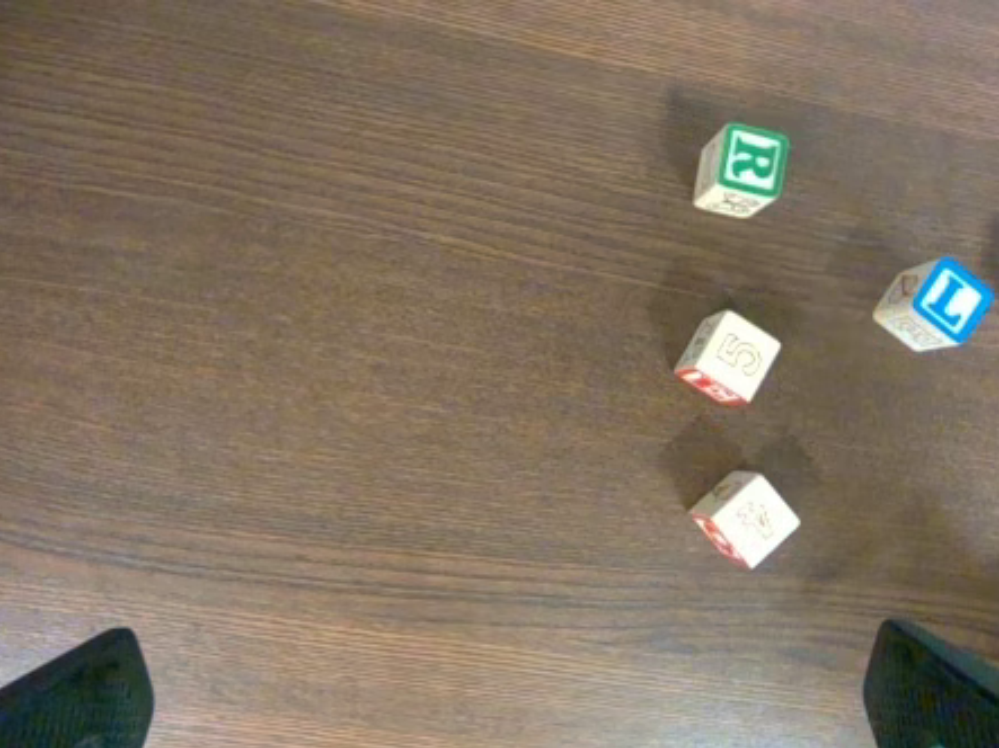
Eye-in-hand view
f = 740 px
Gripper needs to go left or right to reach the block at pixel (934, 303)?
Going by the photo, right.

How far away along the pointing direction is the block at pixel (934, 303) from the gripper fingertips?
Roughly 25.0 cm ahead of the tips.

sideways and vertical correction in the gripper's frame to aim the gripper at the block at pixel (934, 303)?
It's 19.3 cm right and 3.2 cm down.

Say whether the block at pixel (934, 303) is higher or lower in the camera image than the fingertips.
In the camera image, the block at pixel (934, 303) appears higher than the fingertips.

